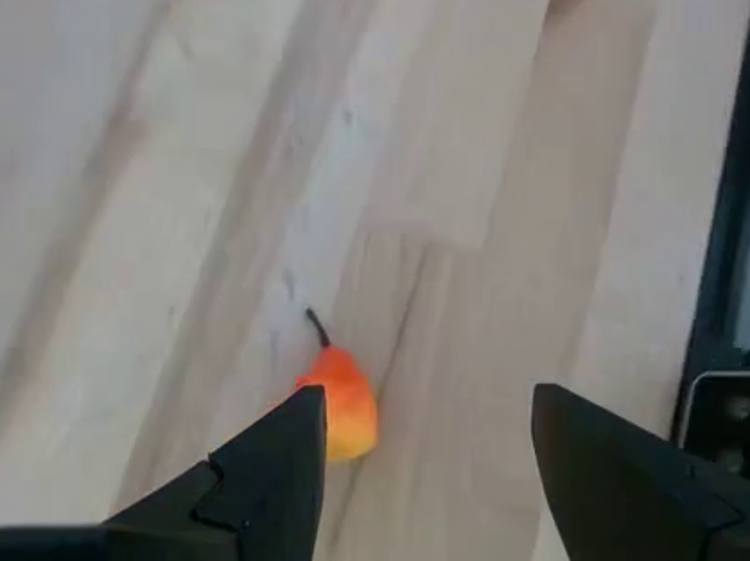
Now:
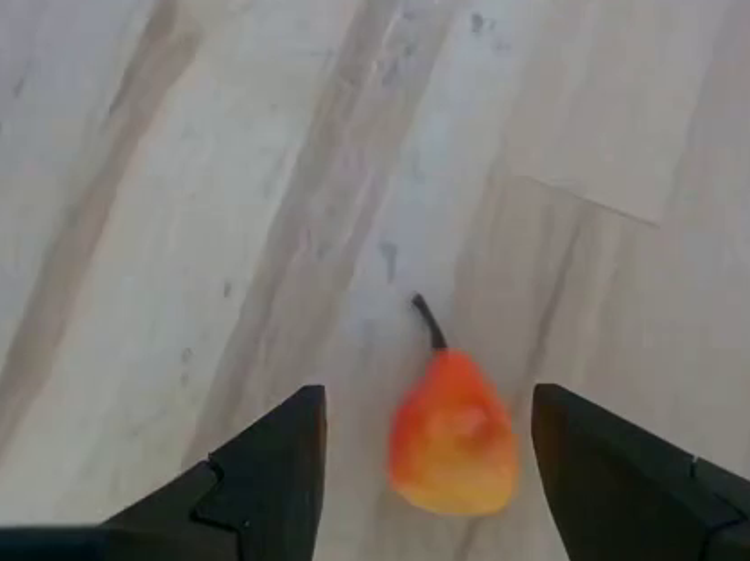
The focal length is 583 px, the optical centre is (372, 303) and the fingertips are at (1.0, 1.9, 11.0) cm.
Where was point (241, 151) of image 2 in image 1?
[179, 211]
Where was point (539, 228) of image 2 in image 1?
[396, 258]
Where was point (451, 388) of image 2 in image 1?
[331, 370]
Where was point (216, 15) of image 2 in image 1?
[158, 114]
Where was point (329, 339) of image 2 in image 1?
[247, 343]
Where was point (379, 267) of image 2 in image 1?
[282, 290]
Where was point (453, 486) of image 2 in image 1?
[337, 438]
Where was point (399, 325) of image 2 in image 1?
[296, 331]
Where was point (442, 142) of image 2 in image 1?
[325, 200]
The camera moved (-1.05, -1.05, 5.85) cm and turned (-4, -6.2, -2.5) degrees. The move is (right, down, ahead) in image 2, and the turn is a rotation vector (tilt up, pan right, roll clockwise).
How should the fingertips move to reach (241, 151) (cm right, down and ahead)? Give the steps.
In image 1: (179, 211)
Lens distortion: small
Corrected for the turn = (179, 211) rotated by (4, 6.2, 2.5) degrees = (250, 165)
Parallax in y = 165 - 151 = 14 px
Pixels from centre = 165 - 303 = -138 px
Depth = (focal length * move down - pixels from centre * move ahead) / parallax = (583 * (-1.05) - (-138) * 5.85) / 14 = (-612.15 - (-807.3)) / 14 = 195.15 / 14 = 13.9 cm
Right of the camera = (x - centre x) * depth / focal length = (241 - 372) * 13.9 / 583 = -3.1 cm
Down from the camera = (y - centre y) * depth / focal length = (151 - 303) * 13.9 / 583 = -3.6 cm
Offset = (right, down, depth) - fingertips = (-3.1, -3.6, 13.9) - (1.0, 1.9, 11.0) = (-4.1, -5.5, 2.9) cm
Between the fingers? no
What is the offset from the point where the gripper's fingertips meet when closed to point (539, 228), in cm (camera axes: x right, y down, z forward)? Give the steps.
In image 1: (396, 258)
Lens distortion: small
Corrected for the turn = (396, 258) rotated by (4, 6.2, 2.5) degrees = (463, 219)
Parallax in x = 463 - 539 = -76 px
Pixels from centre = 463 - 372 = 91 px
Depth = (focal length * move right - pixels from centre * move ahead) / parallax = (583 * (-1.05) - 91 * 5.85) / (-76) = (-612.15 - 532.35) / (-76) = -1144.5 / (-76) = 15.1 cm
Right of the camera = (x - centre x) * depth / focal length = (539 - 372) * 15.1 / 583 = 4.3 cm
Down from the camera = (y - centre y) * depth / focal length = (228 - 303) * 15.1 / 583 = -1.9 cm
Offset = (right, down, depth) - fingertips = (4.3, -1.9, 15.1) - (1.0, 1.9, 11.0) = (3.3, -3.8, 4.1) cm
Between the fingers? no
